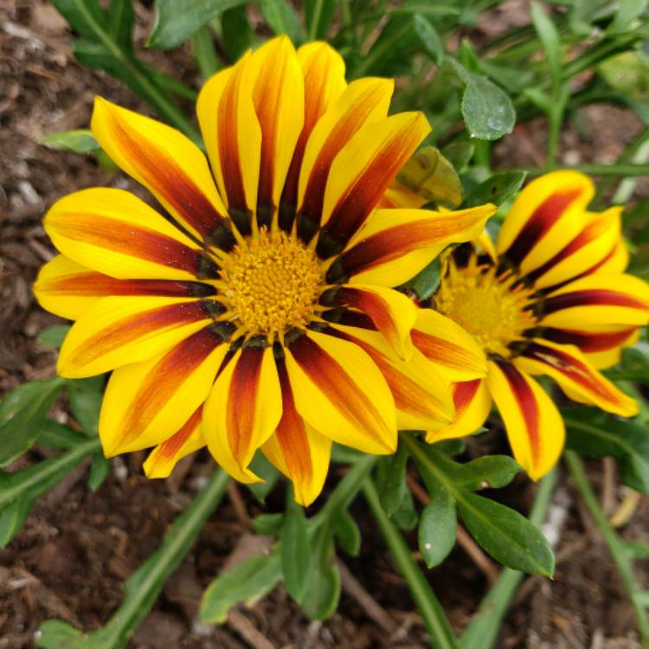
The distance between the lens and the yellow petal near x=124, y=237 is 18.9 cm.
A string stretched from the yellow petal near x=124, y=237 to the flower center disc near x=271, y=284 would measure 3.1 cm.
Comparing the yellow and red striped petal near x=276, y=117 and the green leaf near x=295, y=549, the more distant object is the green leaf.
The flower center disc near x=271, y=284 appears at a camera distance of 20.8 cm.
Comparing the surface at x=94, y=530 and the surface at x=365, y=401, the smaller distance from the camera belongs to the surface at x=365, y=401.
